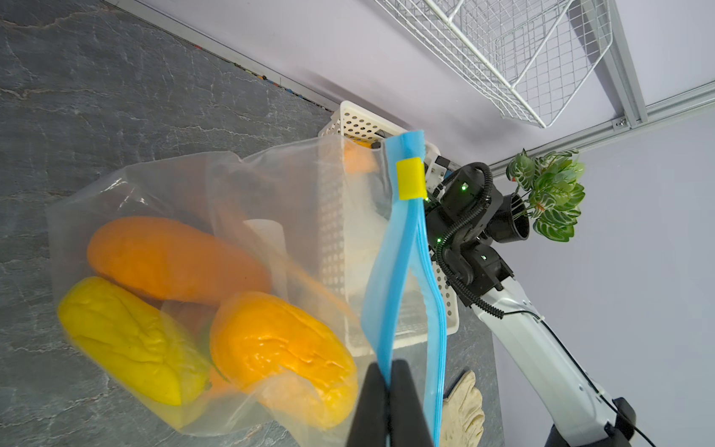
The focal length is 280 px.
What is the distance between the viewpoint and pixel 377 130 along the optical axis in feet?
1.622

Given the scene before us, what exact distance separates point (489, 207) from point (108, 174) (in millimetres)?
422

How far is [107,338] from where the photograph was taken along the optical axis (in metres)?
0.231

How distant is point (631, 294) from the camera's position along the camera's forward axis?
56.9cm

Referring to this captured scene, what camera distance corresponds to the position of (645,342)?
1.792 feet

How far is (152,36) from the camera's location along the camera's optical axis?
0.362 m

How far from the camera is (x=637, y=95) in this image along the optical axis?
0.487 meters

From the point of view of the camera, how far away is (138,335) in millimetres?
233

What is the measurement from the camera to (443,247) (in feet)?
1.188

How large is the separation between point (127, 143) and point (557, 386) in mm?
530

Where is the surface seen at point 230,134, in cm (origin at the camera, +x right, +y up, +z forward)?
(-16.9, 11.3, 39.9)

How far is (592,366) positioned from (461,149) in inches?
22.14

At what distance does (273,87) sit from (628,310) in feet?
2.678

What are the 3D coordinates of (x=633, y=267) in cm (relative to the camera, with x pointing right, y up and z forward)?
(59.9, -9.0, 57.1)

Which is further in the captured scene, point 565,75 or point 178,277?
point 565,75

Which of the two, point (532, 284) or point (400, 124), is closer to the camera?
point (400, 124)

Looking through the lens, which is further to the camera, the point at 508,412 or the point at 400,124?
the point at 508,412
